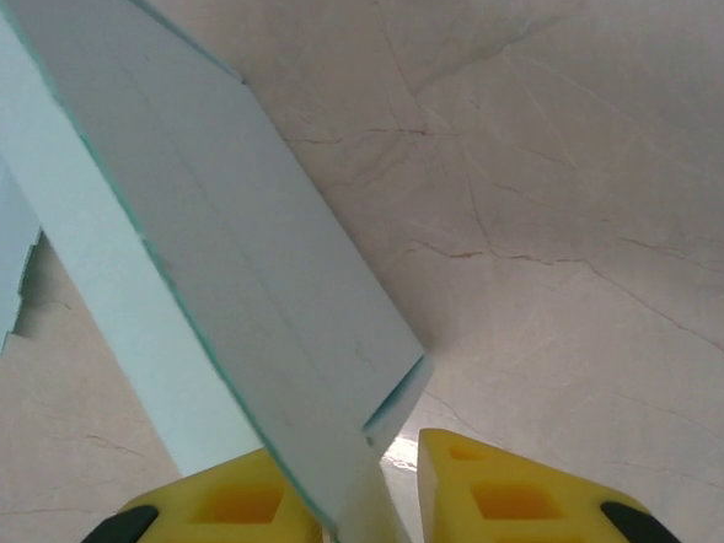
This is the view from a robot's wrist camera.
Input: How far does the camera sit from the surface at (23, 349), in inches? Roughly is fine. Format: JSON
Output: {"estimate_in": 10}
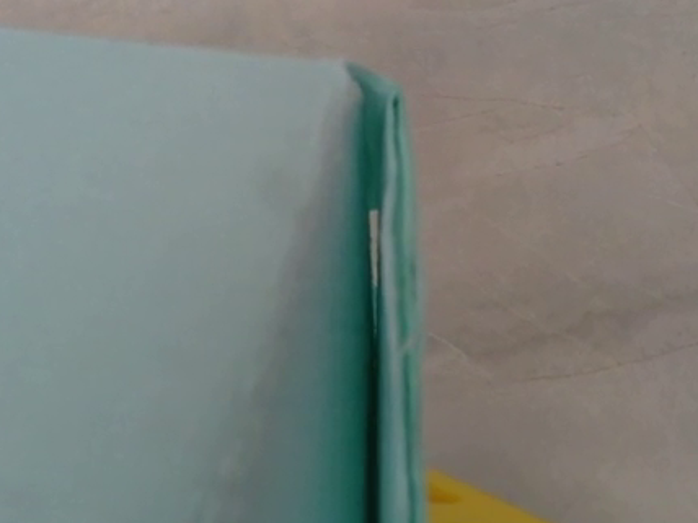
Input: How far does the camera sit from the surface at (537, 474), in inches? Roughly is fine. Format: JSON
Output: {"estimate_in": 8}
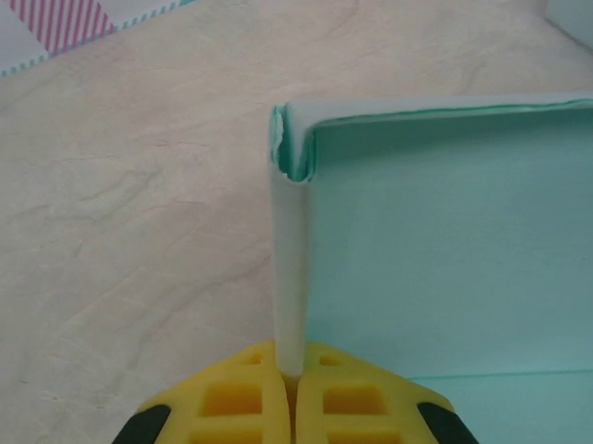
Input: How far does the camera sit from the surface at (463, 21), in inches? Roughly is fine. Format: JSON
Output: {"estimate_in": 12}
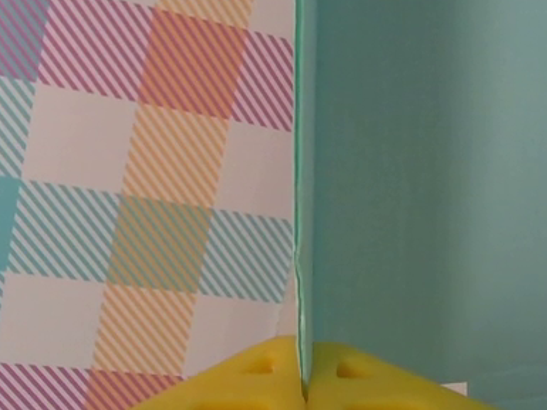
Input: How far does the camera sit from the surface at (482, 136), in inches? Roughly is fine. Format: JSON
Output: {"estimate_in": 4}
